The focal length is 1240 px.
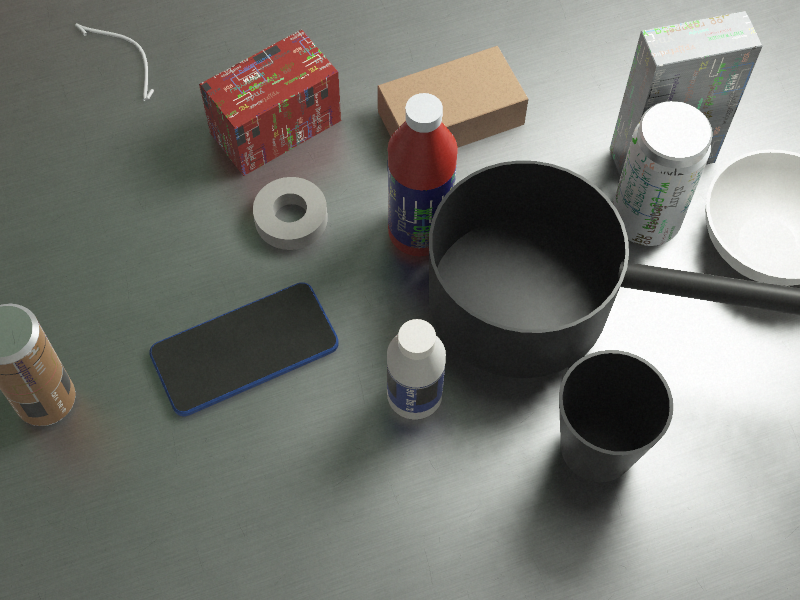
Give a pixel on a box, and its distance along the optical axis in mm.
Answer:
(689, 75), 1060 mm

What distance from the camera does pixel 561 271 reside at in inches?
44.91

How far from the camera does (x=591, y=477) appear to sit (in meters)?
1.037

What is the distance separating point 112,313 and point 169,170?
0.160 m

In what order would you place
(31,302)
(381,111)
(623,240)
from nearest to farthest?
(623,240), (31,302), (381,111)

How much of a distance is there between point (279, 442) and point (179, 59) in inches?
17.06

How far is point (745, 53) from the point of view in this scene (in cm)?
105.2

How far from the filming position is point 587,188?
42.65 inches

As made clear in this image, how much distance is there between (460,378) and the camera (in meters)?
1.094

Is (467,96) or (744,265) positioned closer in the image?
(744,265)

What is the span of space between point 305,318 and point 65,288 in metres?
0.225

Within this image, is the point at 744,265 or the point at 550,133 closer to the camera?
the point at 744,265

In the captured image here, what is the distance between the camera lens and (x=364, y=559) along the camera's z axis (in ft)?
3.335

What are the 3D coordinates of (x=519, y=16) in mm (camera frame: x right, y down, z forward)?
(125, -295, 1288)

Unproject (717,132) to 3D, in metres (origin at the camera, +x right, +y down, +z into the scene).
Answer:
(0.296, -0.156, 1.154)

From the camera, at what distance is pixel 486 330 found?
1.025m

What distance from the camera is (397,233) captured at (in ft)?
3.715

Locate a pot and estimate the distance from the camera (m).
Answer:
(547, 270), 1.141 m

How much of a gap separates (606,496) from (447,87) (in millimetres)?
419
